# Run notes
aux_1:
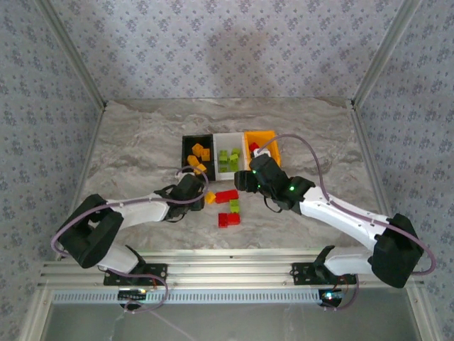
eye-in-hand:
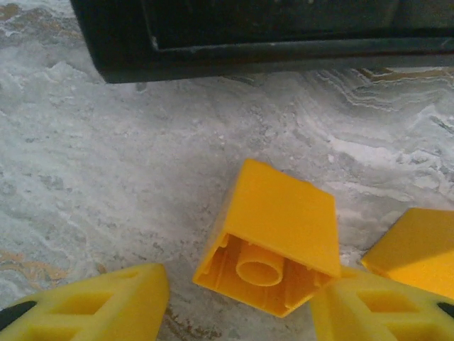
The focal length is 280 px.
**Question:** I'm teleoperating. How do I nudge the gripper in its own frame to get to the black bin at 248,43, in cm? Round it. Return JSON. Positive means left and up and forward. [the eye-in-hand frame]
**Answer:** {"left_cm": 0, "up_cm": 7, "forward_cm": 0}

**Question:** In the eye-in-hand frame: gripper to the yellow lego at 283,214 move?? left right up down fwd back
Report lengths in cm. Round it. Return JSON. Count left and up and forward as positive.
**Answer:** {"left_cm": -1, "up_cm": 3, "forward_cm": -1}

